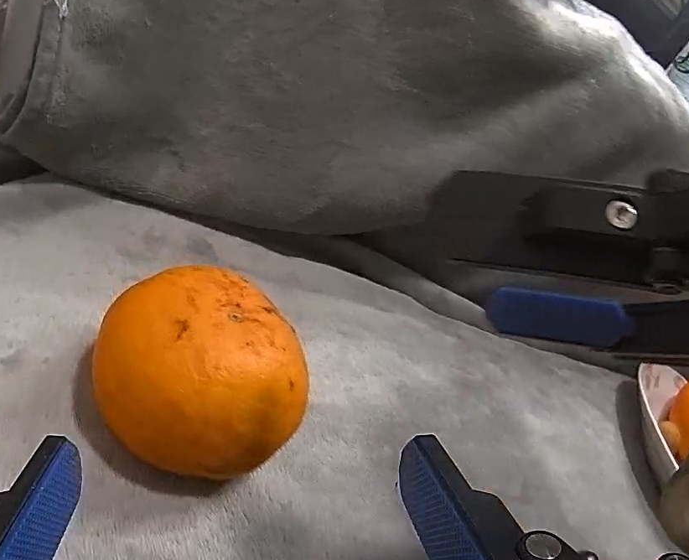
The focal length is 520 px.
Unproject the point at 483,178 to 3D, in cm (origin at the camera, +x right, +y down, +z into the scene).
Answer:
(2.8, -2.0, 9.9)

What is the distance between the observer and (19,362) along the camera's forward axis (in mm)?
151

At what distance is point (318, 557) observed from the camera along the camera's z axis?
15.5 centimetres

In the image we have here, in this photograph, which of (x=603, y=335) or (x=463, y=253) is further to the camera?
(x=603, y=335)

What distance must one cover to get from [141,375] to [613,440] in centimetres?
31.2

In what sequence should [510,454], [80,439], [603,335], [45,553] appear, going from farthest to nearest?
[510,454] → [603,335] → [80,439] → [45,553]

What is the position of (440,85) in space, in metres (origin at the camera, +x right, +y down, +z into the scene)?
(0.050, -0.094, 0.238)

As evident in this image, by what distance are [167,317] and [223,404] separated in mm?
30

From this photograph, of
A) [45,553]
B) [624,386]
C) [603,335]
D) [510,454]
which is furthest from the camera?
[624,386]

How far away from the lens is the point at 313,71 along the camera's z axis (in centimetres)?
23.0

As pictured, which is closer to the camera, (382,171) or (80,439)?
(80,439)

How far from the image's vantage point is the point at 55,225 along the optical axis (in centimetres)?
20.7

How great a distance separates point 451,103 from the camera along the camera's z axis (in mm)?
244

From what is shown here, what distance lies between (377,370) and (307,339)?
0.037 metres

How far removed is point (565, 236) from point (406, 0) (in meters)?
0.176

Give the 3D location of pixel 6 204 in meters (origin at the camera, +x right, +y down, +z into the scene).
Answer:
(-0.150, -0.036, 0.194)

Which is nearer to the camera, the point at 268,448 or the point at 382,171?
the point at 268,448

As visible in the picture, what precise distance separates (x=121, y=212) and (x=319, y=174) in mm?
101

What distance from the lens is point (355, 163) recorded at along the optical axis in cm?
25.2

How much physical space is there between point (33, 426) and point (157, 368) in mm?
53

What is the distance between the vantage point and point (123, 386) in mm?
131

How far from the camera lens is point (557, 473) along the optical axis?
9.95 inches

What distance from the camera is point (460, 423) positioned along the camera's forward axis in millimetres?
244
